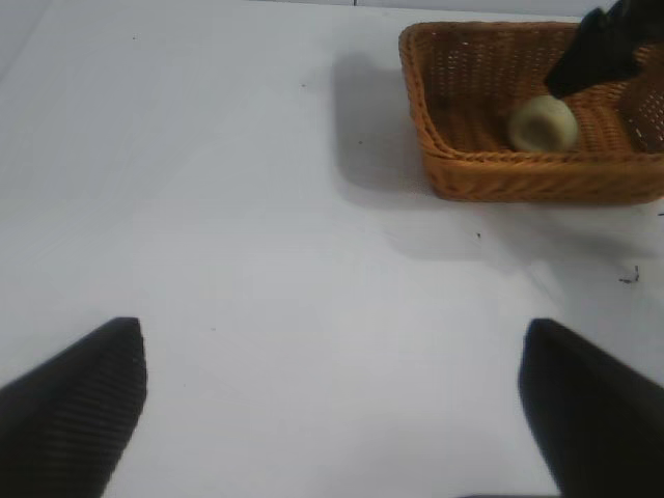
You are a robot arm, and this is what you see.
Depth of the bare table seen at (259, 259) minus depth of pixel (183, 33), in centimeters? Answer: -16.7
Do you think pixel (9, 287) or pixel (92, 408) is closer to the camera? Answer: pixel (92, 408)
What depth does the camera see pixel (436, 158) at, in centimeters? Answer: 38.5
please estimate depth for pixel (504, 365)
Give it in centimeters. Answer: 35.9
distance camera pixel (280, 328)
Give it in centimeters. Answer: 36.7
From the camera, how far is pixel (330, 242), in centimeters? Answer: 41.3
